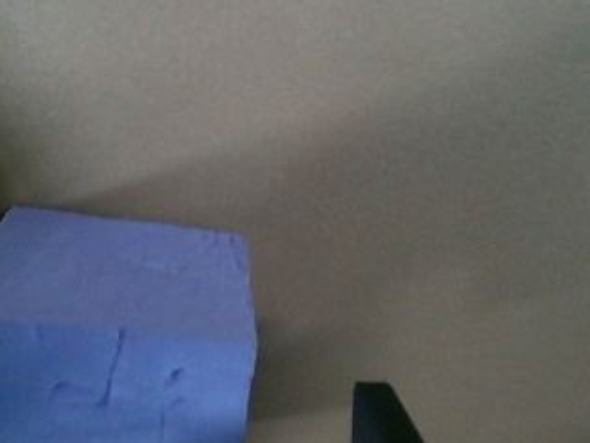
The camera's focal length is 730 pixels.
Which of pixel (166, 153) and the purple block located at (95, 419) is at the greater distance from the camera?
Pixel (166, 153).
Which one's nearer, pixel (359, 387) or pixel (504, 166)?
Pixel (359, 387).
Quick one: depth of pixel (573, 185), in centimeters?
About 19.5 centimetres.
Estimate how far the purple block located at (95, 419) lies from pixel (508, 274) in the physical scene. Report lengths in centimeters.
About 11.5 centimetres.
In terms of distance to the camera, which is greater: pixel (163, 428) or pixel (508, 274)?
Pixel (508, 274).
